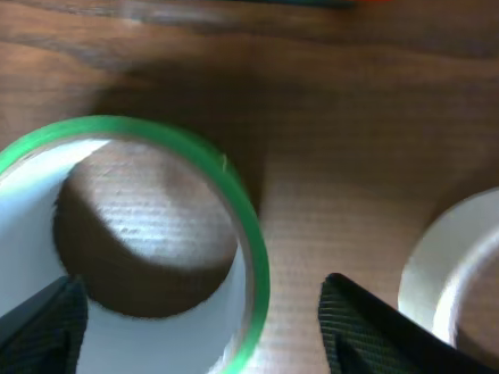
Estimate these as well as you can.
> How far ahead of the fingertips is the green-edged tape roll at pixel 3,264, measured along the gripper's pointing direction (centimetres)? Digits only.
2.1
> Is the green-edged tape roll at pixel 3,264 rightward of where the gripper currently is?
No
